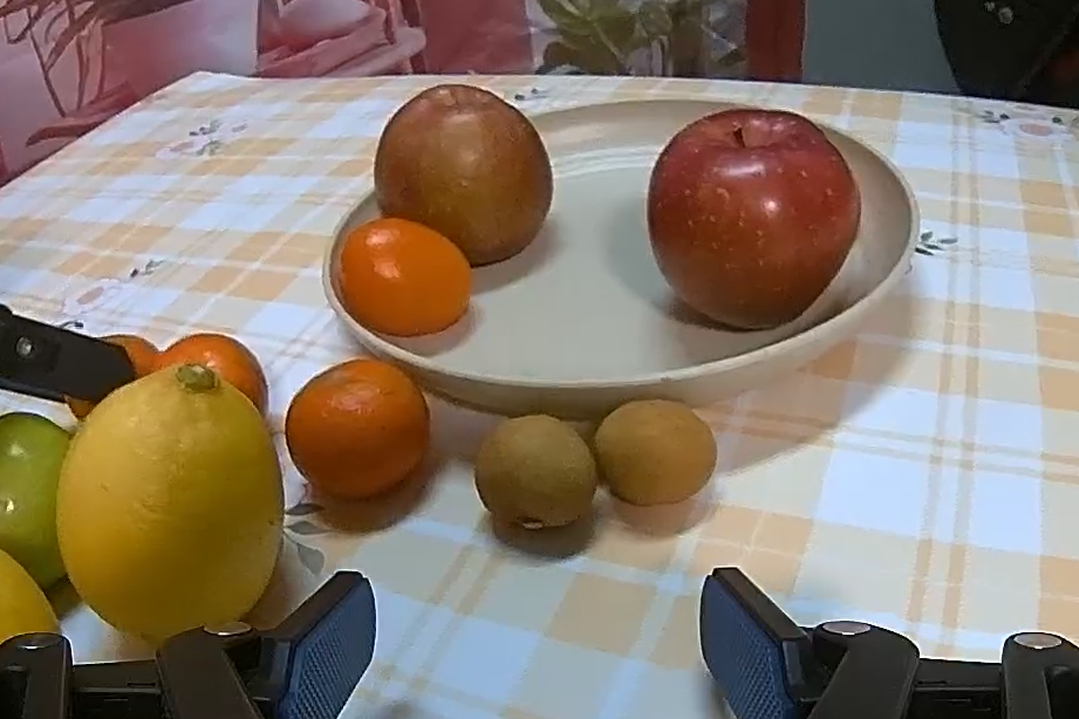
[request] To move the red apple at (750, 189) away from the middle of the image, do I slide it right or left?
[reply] right
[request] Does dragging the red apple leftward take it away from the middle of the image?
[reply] no
